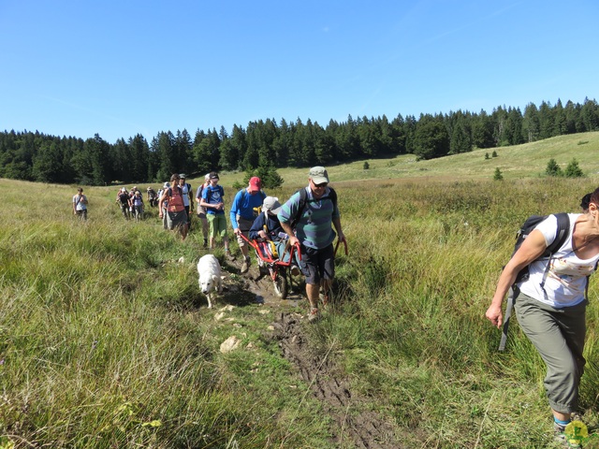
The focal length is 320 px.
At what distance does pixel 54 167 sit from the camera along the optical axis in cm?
7731

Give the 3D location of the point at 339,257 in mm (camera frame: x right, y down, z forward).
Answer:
(758, 633, 6066)

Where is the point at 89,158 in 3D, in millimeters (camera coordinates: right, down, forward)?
(-52760, -16568, 79938)

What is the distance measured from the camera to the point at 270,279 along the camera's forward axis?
6.05 meters

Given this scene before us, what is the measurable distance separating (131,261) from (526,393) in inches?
229

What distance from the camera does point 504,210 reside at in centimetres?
741

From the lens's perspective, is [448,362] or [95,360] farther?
[448,362]

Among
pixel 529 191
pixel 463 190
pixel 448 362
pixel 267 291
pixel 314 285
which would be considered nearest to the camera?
pixel 448 362

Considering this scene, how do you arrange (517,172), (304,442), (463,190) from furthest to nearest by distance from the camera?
1. (517,172)
2. (463,190)
3. (304,442)

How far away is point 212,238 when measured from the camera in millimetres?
7438

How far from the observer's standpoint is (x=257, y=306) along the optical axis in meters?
4.82

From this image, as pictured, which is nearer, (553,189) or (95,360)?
(95,360)

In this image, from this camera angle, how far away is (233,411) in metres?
2.04

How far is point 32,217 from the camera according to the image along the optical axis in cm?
761

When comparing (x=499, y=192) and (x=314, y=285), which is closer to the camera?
(x=314, y=285)

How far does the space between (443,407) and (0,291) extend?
398 centimetres

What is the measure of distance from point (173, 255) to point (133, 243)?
2.80 ft

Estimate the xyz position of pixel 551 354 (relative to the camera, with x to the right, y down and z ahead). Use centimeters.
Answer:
(166, 85, 210)

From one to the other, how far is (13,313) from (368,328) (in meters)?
3.26

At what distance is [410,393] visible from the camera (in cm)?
269

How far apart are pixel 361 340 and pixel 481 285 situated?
156 cm

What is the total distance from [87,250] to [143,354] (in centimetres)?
374

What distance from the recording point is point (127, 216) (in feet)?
48.8
